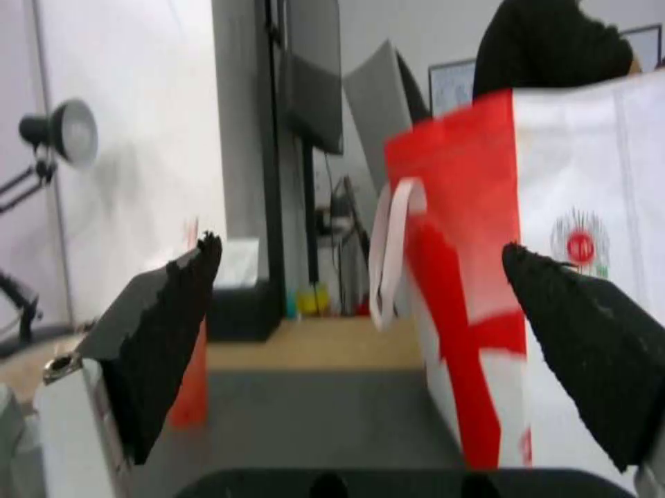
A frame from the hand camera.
Q: delta depth the surface at (248, 391) vs the surface at (605, 355) in cm? Roughly is fine.
A: 50 cm
Q: Find which of the surface at (608, 168) and the surface at (405, 26) lies farther from the camera.
A: the surface at (405, 26)
Q: Please report the distance between the lens and the surface at (76, 174). In cm, please. Roughly is fine.
A: 98 cm
Q: Of the surface at (614, 270) and the surface at (149, 402), which has the smaller depth?
A: the surface at (149, 402)
Q: What is the distance between the surface at (405, 26) and the surface at (248, 391), measured point to point in cm? Roughly is fine.
A: 296 cm
Q: How long would a straight line from the surface at (76, 174) to the surface at (149, 402) be in cm? Roughly is fine.
A: 117 cm
